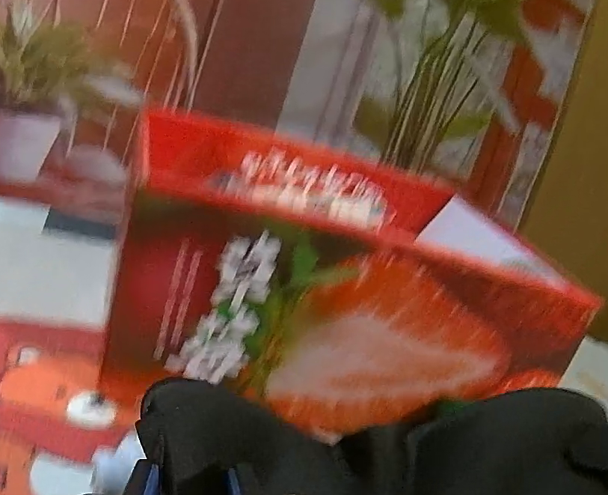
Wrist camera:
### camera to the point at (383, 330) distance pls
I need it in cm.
30.0 centimetres

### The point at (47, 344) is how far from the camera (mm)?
311 millimetres

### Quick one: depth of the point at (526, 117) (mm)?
732 millimetres

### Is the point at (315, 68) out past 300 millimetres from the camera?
Yes

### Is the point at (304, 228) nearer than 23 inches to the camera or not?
Yes

